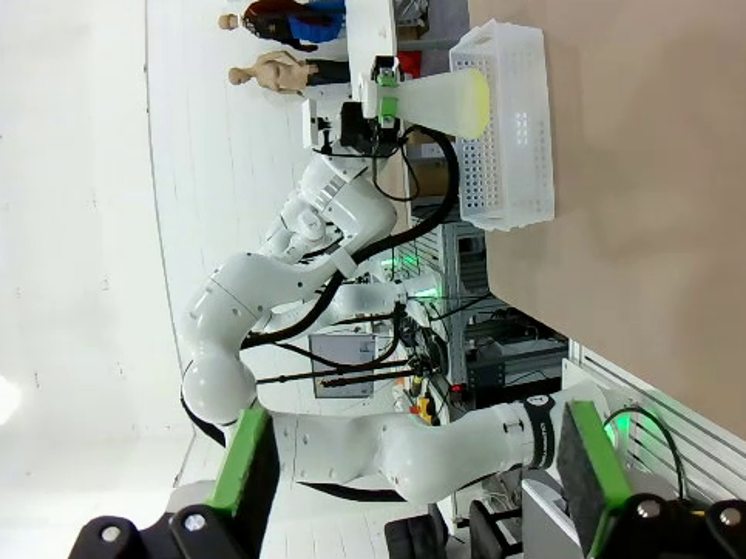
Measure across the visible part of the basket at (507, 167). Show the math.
Real size ≈ 28.2 cm
Edge pixels: (495, 20), (509, 230)
Size in pixels = sqrt((509 - 495)^2 + (230 - 20)^2) = 210 px
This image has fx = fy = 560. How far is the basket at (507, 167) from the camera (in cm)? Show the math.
Depth = focal length * real size / size in pixels = 560 * 28.2 / 210 = 75.2 cm
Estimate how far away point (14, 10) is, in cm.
375.6
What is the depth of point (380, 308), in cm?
193.4
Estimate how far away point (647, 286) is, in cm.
55.3
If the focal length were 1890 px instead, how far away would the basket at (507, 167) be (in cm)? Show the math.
Depth = focal length * real size / size in pixels = 1890 * 28.2 / 210 = 253.8 cm
